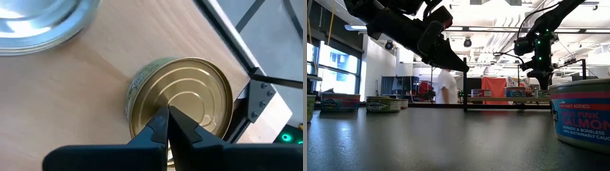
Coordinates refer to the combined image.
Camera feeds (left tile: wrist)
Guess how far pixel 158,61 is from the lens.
roughly 12.4 cm

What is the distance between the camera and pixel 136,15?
roughly 11.8 cm

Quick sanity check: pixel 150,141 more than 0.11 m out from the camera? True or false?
false

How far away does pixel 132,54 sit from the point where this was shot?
roughly 12.4 cm

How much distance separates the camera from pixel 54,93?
roughly 11.1 cm

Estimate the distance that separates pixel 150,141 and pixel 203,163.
roughly 2.1 cm

